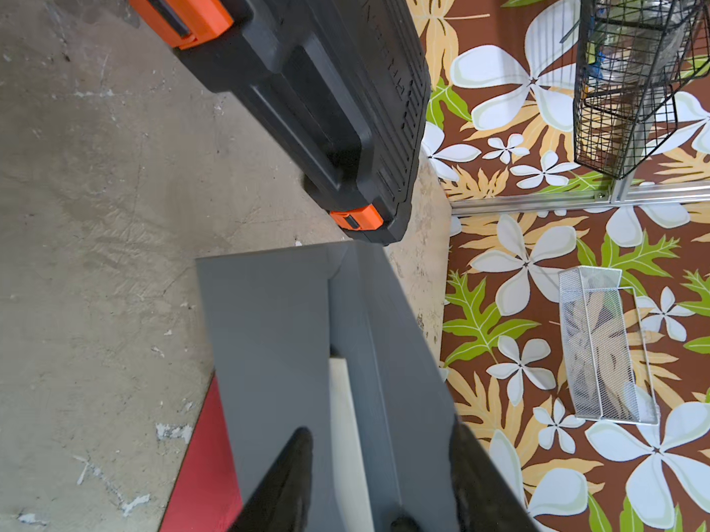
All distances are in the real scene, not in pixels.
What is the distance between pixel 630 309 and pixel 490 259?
320mm

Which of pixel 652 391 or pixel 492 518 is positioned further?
pixel 652 391

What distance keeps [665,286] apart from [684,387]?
19.1 centimetres

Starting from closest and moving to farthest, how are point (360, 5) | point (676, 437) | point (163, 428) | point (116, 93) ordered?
point (116, 93), point (163, 428), point (360, 5), point (676, 437)

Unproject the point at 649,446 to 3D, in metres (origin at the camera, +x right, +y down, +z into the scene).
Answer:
(0.557, 0.320, 0.598)

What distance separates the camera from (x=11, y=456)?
0.600 feet

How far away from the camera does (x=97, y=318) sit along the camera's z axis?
0.690 feet

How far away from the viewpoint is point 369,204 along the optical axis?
1.133 ft

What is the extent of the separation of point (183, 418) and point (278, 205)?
181mm

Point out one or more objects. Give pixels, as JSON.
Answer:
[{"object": "white card", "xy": [350, 428]}]

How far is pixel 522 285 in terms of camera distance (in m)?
0.81

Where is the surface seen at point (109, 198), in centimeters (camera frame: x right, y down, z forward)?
(-14.4, -3.8, 21.4)

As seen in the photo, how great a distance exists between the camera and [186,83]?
25.4cm

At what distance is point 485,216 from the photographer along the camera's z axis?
3.037ft

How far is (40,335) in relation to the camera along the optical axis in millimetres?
190

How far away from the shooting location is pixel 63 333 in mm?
197

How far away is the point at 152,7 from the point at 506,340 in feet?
2.70

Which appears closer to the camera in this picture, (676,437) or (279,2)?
(279,2)
